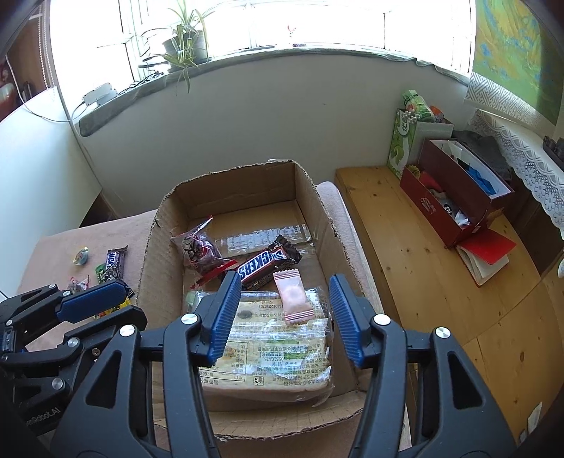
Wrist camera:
Guess how far the surface at (170, 244) is from the lens. 223 mm
Tell me the distance from the camera to the surface at (294, 79). 529 mm
Report the depth value at the surface at (200, 266). 200 mm
What's nearer the camera in this picture, the surface at (117, 207) or the surface at (189, 60)? The surface at (189, 60)
